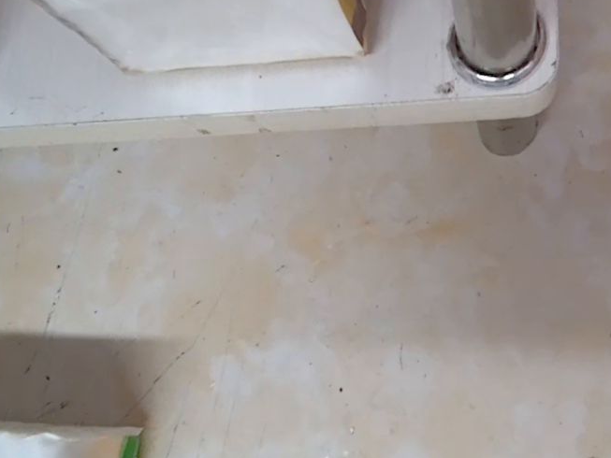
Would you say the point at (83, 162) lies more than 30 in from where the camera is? no
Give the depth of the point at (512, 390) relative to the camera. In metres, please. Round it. 0.23 m
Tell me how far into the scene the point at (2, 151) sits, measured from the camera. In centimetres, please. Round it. 34 cm
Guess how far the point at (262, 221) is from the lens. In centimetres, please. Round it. 28 cm
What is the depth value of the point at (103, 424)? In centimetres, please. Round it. 28 cm
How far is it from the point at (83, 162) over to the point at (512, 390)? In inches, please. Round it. 9 in
